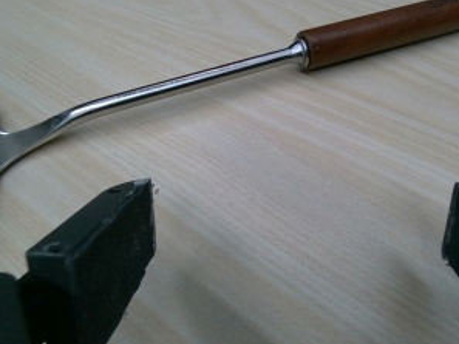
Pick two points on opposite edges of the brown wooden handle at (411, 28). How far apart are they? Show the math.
True size ≈ 1.7 cm
Opposite edges: (406, 6), (415, 41)
Apparent size = √((415 − 406)² + (41 − 6)²) = 36 px
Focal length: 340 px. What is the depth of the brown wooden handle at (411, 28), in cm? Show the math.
Distance from the camera = focal length × true size ÷ apparent size = 340 × 1.7 ÷ 36 = 16.1 cm
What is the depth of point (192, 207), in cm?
12.2
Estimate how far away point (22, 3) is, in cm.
19.4
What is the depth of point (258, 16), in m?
0.18
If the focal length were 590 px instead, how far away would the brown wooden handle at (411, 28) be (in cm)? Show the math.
Distance from the camera = focal length × true size ÷ apparent size = 590 × 1.7 ÷ 36 = 27.9 cm
